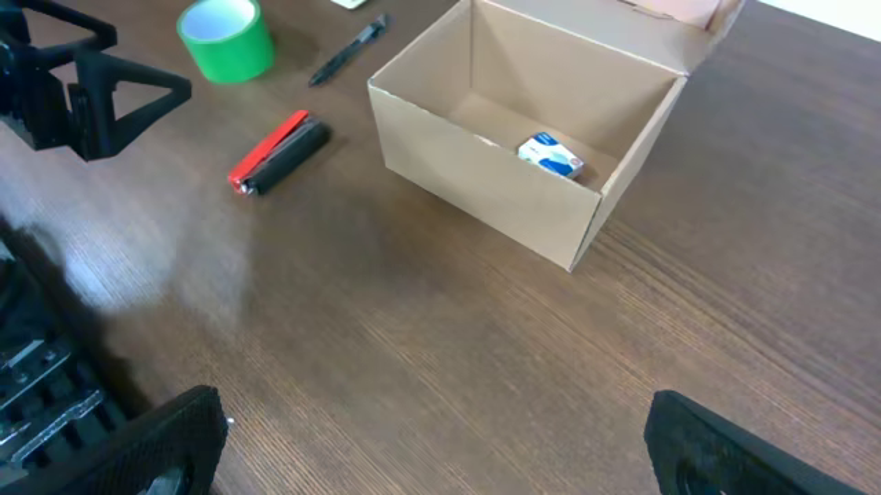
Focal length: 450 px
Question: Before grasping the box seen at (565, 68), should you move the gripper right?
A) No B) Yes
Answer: B) Yes

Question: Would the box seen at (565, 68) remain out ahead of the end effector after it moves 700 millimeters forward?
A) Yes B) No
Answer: B) No

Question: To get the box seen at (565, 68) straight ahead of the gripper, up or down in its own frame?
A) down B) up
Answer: B) up

